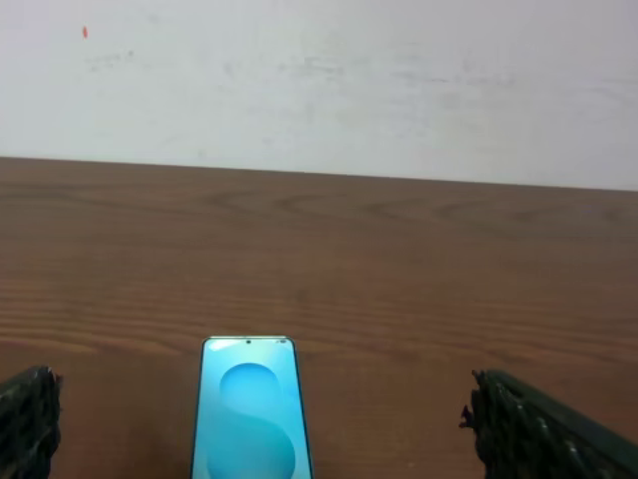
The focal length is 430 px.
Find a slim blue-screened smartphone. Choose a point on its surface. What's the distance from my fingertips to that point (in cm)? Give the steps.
Where the fingertips would meet: pixel (260, 392), depth ≈ 9.5 cm
Slim blue-screened smartphone: pixel (251, 445), depth ≈ 25.5 cm
Forward = object depth − fingertip depth = 25.5 − 9.5 = 16.0 cm
Right of the fingertips ≈ -0.7 cm
Down from the fingertips ≈ 8.8 cm
Total distance = √(forward² + right² + down²) = √(16.0² + (-0.7)² + 8.8²) = 18.3 cm
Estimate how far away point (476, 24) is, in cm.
53.0
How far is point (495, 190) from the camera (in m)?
0.617
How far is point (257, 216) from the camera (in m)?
0.504
